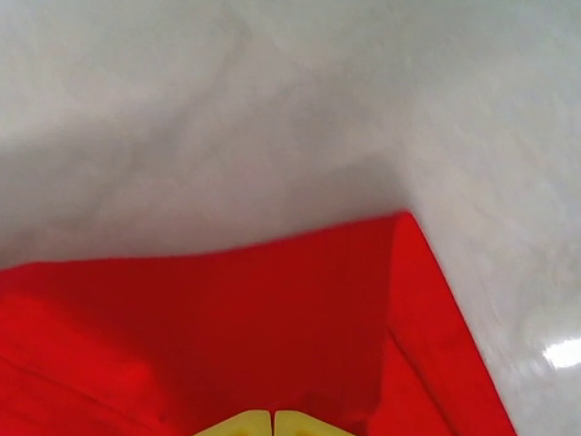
The spot at (212, 304) — depth, in centimeters?
about 16.3cm

The spot at (104, 66) — depth, in centimeters?
about 15.6cm

The spot at (148, 357) — depth, in centimeters?
about 16.2cm

The spot at (342, 348) — depth, in centimeters?
about 16.1cm

